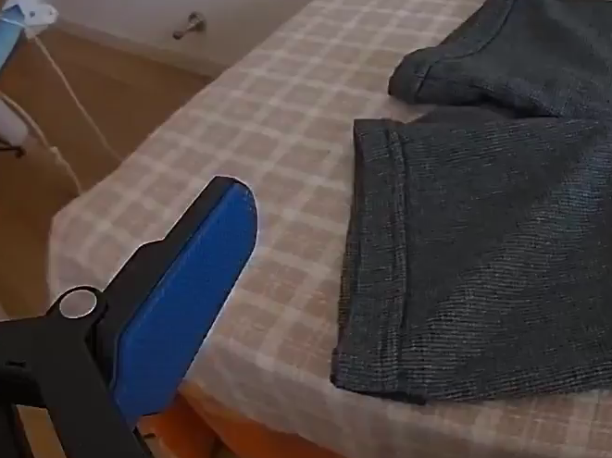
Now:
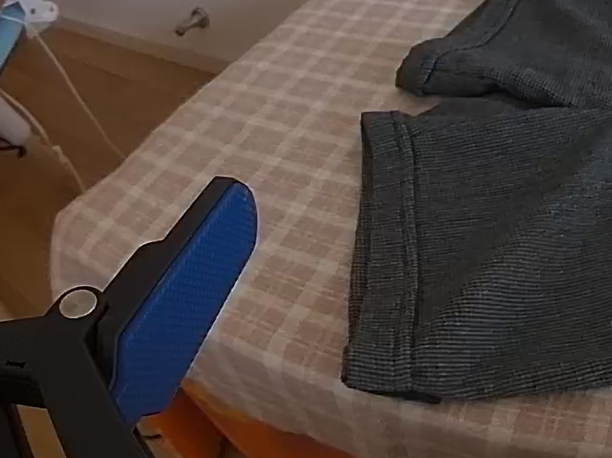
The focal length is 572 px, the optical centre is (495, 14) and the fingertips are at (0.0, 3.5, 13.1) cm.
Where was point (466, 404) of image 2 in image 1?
[451, 406]
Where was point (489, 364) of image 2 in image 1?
[474, 367]
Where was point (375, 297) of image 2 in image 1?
[364, 301]
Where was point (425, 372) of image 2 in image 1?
[411, 374]
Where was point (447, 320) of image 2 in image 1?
[434, 323]
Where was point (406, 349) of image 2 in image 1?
[394, 351]
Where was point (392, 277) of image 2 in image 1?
[381, 281]
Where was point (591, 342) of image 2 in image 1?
[573, 347]
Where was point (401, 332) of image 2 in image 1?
[389, 335]
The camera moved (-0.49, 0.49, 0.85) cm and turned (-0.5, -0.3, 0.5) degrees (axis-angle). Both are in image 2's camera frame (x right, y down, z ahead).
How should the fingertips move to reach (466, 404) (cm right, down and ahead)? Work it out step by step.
Match in image 1: (451, 406)
Lens distortion: too large to triangulate
Depth by eye ≈ 25.0 cm
Right of the camera ≈ -1.6 cm
Down from the camera ≈ 20.6 cm
From the fingertips = (right, down, depth) - fingertips = (-1.6, 20.6, 25.0) - (0.0, 3.5, 13.1) = (-1.6, 17.1, 11.9) cm
Between the fingers? no
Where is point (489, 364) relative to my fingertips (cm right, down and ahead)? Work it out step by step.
Match in image 1: (474, 367)
Lens distortion: too large to triangulate
Depth by eye ≈ 25.9 cm
Right of the camera ≈ -0.3 cm
Down from the camera ≈ 18.4 cm
From the fingertips = (right, down, depth) - fingertips = (-0.3, 18.4, 25.9) - (0.0, 3.5, 13.1) = (-0.3, 14.9, 12.8) cm
Between the fingers? no
